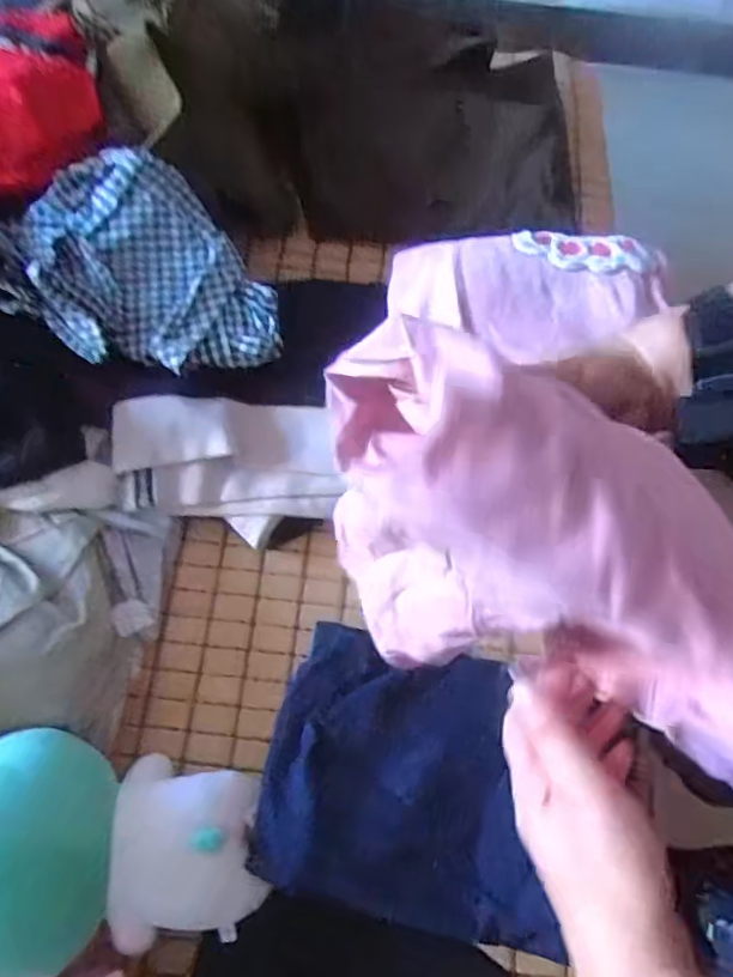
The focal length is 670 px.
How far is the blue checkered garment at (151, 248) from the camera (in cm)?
61.6
